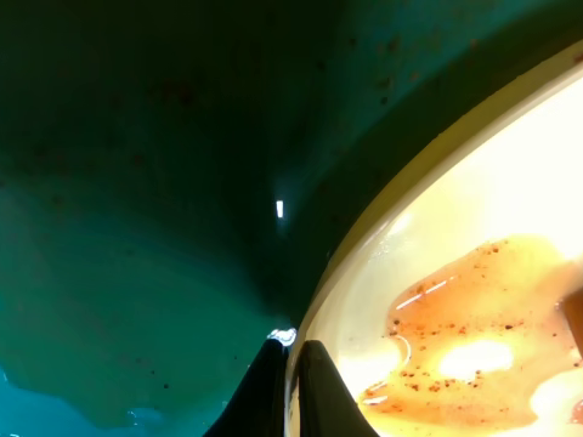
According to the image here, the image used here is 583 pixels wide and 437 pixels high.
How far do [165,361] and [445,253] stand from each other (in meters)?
0.08

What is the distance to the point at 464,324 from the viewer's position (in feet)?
0.34

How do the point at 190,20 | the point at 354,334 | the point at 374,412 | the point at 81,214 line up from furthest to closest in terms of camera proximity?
the point at 374,412 → the point at 354,334 → the point at 81,214 → the point at 190,20

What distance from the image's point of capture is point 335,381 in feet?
0.23

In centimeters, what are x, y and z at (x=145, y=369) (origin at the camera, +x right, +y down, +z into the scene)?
(-4.3, 4.5, 11.6)

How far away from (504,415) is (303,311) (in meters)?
0.09

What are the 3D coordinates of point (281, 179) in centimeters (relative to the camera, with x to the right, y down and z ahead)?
(-0.2, -0.8, 8.0)

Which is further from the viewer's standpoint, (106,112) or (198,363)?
(198,363)

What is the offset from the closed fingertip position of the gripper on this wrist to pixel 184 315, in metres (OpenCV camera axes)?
(-0.027, -0.009, 0.007)

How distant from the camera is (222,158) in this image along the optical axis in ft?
0.25

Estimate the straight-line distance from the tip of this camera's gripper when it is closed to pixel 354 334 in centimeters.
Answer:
2.0

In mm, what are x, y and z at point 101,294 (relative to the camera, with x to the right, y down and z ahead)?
(-47, 19, 97)

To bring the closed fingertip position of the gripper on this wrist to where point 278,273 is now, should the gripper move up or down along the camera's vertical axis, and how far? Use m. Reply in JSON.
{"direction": "up", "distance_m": 0.021}

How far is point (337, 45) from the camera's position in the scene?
65mm

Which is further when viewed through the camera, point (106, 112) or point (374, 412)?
point (374, 412)

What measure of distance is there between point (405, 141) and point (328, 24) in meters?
0.03

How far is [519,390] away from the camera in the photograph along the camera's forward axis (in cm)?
12.5

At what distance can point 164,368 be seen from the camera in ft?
0.38

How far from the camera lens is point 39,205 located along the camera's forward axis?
8.1cm

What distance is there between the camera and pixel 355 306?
0.10 m

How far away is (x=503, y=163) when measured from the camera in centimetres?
7.9

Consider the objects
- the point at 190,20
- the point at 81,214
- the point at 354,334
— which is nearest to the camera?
the point at 190,20

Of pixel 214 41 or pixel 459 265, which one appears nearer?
pixel 214 41

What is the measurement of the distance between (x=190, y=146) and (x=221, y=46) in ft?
0.06

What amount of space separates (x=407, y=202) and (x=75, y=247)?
0.240ft

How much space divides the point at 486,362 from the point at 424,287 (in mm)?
41

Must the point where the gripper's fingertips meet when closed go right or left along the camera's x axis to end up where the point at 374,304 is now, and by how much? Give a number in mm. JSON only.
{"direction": "right", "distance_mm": 22}
